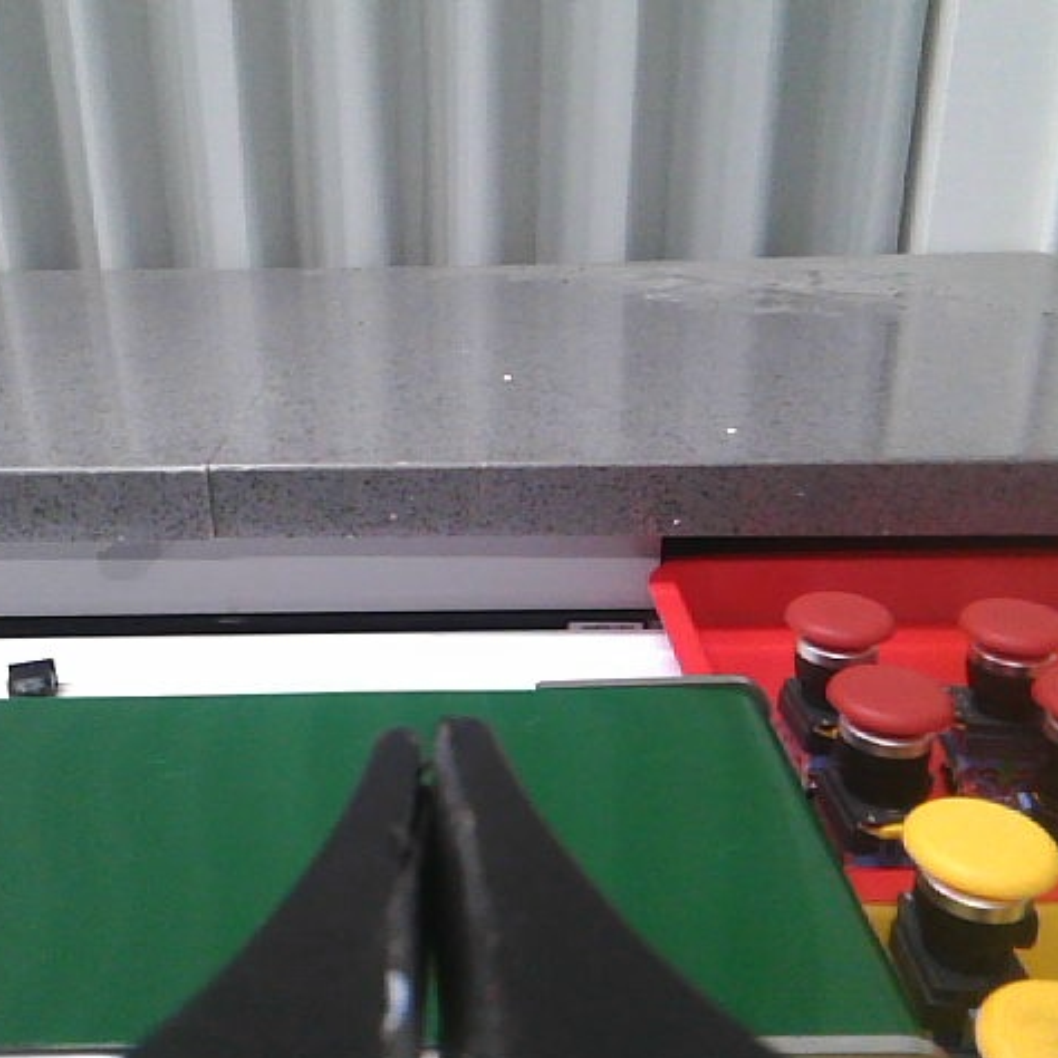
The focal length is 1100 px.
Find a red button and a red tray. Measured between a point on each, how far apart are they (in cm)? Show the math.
Red button: at (887, 701), depth ≈ 35.5 cm
Red tray: at (717, 601), depth ≈ 55.3 cm
Difference across the image ≈ 1.6 cm
Depth difference = 55.3 - 35.5 = 19.8 cm
Total distance = sqrt(difference across the image^2 + depth difference^2) = sqrt(1.6^2 + 19.8^2) = 19.9 cm
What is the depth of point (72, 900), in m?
0.294
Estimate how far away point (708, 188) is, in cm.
106.7
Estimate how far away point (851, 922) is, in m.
0.278
